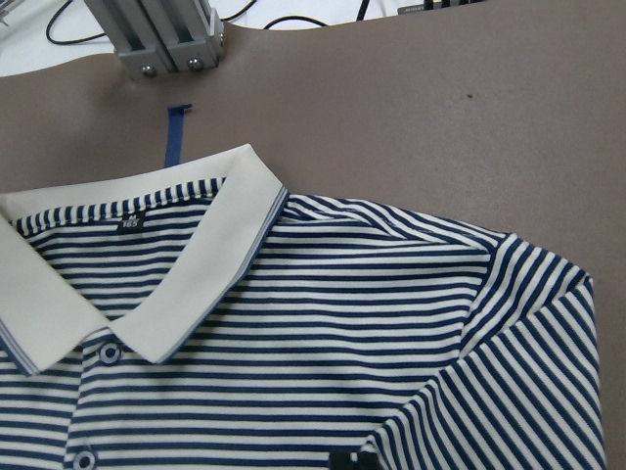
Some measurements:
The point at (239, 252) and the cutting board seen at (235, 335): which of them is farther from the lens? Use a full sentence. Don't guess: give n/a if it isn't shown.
n/a
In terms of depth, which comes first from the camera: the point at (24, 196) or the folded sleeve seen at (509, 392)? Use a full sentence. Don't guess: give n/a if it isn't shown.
Between the point at (24, 196) and the folded sleeve seen at (509, 392), the one that comes first in depth is the folded sleeve seen at (509, 392).
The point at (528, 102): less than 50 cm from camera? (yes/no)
Yes
